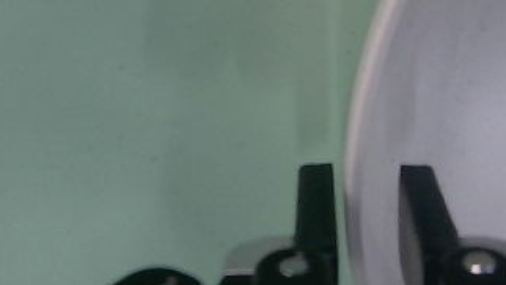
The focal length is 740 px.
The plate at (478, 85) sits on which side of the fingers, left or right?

That's right.

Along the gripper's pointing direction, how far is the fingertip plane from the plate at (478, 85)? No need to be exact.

The plate at (478, 85) is 0.03 m ahead.

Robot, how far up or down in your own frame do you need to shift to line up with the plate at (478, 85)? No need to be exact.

The plate at (478, 85) is 0.02 m up.

